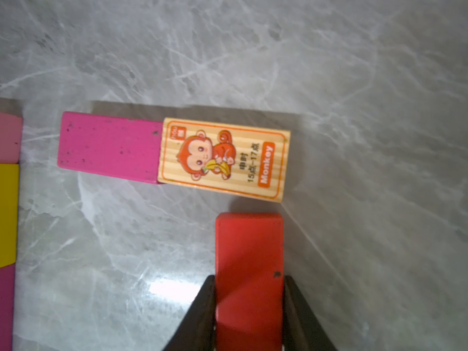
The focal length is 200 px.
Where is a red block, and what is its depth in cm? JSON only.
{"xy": [249, 256], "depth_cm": 8.5}
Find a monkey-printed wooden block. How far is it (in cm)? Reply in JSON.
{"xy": [229, 158], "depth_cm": 8.9}
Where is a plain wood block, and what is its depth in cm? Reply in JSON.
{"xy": [112, 146], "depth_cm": 9.9}
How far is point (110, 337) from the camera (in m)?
0.12
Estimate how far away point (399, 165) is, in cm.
9.0
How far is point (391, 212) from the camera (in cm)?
9.0
